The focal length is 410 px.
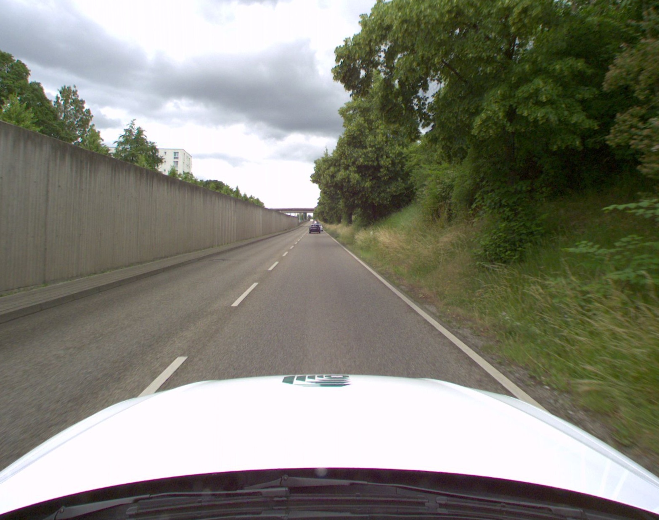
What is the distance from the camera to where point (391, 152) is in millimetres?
25965

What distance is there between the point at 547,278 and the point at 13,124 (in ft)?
33.0

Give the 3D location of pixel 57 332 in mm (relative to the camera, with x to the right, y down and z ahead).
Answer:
(-3962, 1031, 5860)

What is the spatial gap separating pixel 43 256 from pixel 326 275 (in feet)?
23.3

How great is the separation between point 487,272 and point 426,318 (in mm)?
2528

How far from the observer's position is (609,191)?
9018mm

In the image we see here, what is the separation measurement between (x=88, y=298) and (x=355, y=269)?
795cm

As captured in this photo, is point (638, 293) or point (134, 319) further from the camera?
point (134, 319)

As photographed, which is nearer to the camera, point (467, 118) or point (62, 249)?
point (467, 118)

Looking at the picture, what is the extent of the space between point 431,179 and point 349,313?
42.2ft

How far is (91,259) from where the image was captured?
10.7 metres

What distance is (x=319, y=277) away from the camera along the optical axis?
11.6 m

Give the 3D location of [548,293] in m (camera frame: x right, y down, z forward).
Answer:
(2.95, 0.43, 5.76)

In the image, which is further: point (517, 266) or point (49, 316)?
point (517, 266)

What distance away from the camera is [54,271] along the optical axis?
359 inches

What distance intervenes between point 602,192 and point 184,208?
15.5m

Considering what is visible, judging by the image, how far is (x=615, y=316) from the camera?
404 cm

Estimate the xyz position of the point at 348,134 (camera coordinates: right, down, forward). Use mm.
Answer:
(1182, -8153, 26176)

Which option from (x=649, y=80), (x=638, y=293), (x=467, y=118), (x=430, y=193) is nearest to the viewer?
(x=638, y=293)

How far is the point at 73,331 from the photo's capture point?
592cm

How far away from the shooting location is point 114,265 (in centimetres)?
1201

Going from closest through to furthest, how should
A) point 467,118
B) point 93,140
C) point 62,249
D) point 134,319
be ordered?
point 134,319 < point 467,118 < point 62,249 < point 93,140

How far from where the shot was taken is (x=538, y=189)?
1064 centimetres
